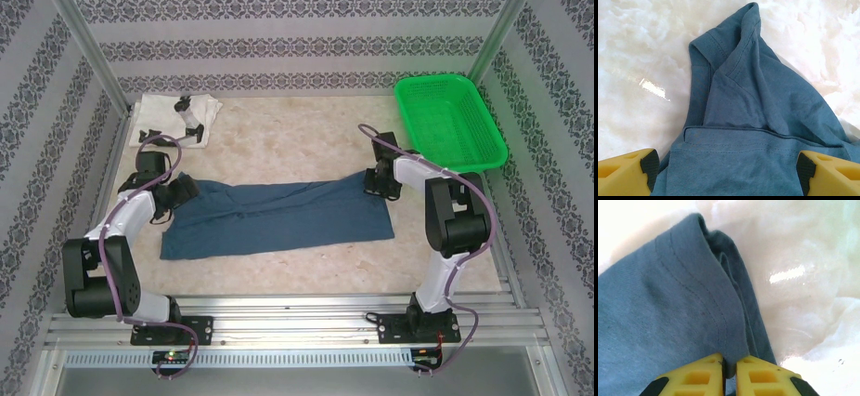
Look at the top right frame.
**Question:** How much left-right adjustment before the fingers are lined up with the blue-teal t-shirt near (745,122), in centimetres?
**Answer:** 1.7 centimetres right

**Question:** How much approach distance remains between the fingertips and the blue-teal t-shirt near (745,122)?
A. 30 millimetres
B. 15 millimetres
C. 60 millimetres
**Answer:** C

